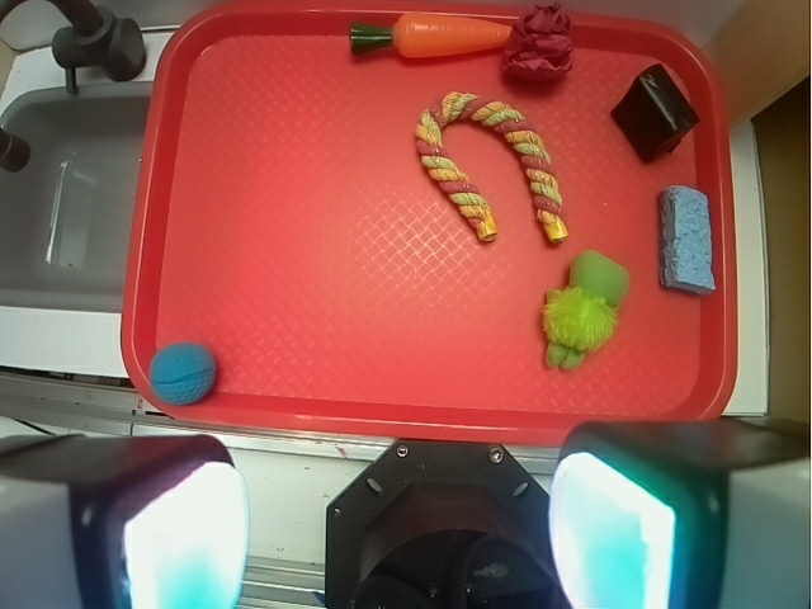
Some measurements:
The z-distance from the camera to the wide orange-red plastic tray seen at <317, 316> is 28.9 cm.
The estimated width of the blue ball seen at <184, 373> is 4.0 cm.
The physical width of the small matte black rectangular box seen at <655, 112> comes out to 4.5 cm.
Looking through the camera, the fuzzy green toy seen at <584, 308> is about 25.1 cm away.
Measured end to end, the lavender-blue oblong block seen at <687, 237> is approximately 7.2 cm.
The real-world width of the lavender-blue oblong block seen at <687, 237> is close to 3.1 cm.
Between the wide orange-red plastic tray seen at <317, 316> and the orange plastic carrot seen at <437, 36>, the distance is 21.5 cm.
